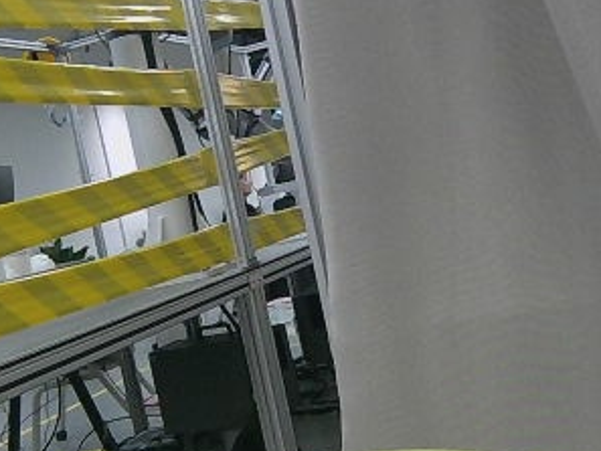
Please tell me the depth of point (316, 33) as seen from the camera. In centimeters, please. 93.6 centimeters from the camera.
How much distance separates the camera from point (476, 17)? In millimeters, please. Close to 899 millimeters.
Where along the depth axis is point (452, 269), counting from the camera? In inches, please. Somewhere near 36.8 inches.
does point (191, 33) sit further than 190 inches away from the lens No
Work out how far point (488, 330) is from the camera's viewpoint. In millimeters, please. Around 924 millimeters.
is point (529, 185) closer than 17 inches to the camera No
